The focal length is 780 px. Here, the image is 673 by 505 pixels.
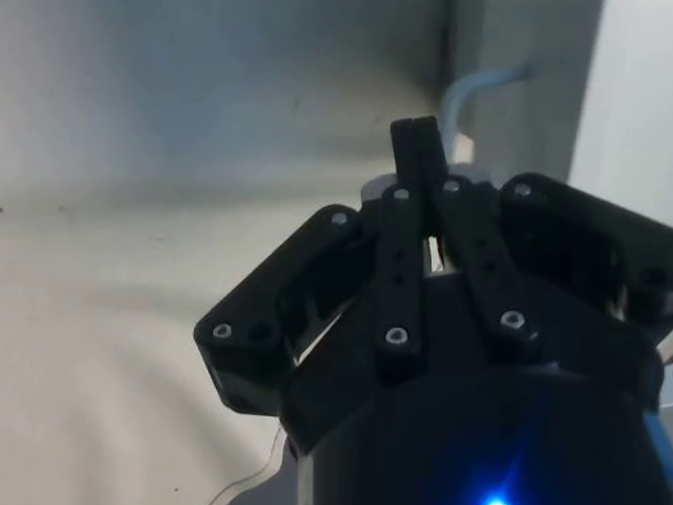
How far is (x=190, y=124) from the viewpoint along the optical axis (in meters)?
0.47

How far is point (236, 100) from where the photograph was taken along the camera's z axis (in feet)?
1.57

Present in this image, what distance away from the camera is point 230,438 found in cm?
66.2

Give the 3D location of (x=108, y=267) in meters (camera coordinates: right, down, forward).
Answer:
(-0.145, 0.010, 0.493)

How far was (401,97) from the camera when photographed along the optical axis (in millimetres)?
561

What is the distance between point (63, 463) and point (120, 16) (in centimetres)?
33.1

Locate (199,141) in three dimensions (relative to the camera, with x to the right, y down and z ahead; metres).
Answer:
(-0.084, -0.068, 0.481)

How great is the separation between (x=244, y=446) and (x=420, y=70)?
1.143ft

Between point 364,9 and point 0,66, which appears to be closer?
point 0,66

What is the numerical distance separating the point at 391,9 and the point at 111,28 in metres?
0.19

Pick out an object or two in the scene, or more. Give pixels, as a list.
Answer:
- pale curved handle (468, 88)

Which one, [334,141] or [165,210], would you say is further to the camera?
[334,141]

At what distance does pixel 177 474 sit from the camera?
0.65 meters

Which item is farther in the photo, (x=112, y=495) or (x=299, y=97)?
(x=112, y=495)

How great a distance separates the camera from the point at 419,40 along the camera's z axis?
54.2cm

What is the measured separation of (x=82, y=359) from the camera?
0.52 m

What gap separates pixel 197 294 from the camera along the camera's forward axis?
551 mm

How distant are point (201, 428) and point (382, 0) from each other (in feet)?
1.19
